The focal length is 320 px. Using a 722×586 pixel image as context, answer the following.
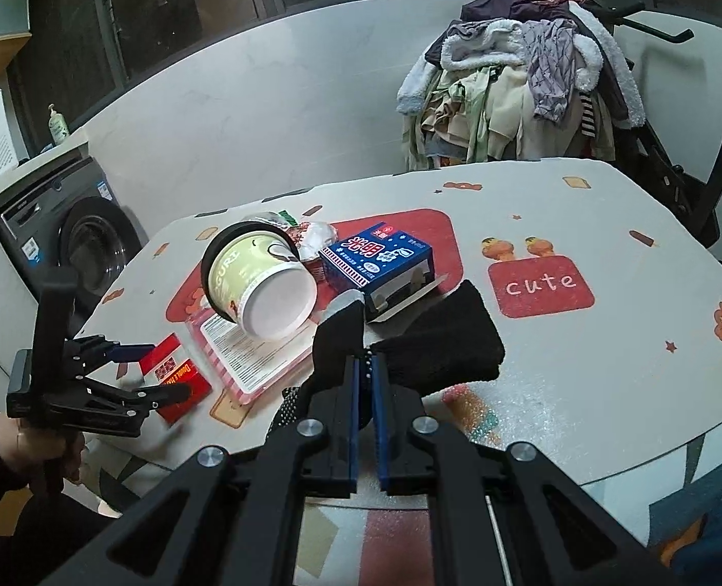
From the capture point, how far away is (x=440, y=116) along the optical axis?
0.76 metres

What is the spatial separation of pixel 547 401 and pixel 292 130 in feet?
3.85

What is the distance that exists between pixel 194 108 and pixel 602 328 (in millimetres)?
1311

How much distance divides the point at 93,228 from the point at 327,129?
1.02 metres

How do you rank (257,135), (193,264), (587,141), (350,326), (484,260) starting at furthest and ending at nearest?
1. (257,135)
2. (587,141)
3. (193,264)
4. (484,260)
5. (350,326)

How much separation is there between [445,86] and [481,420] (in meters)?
0.88

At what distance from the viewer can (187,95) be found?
88.0 cm

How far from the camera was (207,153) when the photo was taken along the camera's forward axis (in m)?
1.04

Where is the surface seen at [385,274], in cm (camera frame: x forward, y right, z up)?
(25.6, 2.0, 1.5)

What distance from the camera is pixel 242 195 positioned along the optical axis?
46.23 inches

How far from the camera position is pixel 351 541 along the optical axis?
0.472 feet

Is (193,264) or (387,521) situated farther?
(193,264)

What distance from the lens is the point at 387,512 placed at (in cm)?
15.3

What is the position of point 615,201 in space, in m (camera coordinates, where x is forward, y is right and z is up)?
(0.323, 0.357, 0.127)

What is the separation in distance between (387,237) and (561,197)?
10.59 inches

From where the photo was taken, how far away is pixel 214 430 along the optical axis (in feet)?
0.72

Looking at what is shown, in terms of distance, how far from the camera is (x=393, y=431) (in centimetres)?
7.7

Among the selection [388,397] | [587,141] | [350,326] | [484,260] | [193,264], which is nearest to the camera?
[388,397]

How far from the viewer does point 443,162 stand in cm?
87.0

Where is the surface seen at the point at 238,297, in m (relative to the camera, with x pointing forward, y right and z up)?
(0.221, -0.090, -0.004)

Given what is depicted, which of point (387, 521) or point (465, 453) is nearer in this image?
point (465, 453)

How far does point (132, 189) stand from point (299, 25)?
94.9 centimetres

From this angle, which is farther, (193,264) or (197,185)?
(197,185)
